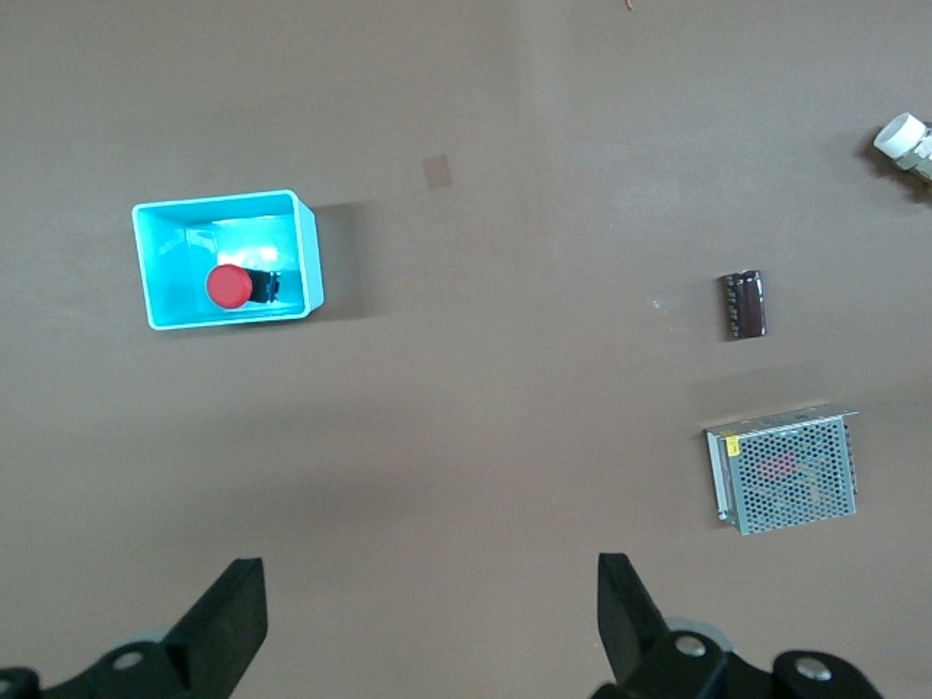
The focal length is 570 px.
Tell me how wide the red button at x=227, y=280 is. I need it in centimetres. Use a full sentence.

The real width of the red button at x=227, y=280 is roughly 3.7 cm.

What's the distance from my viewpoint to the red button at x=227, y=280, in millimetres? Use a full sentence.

From where the picture was taken, the red button at x=227, y=280 is about 476 mm away.

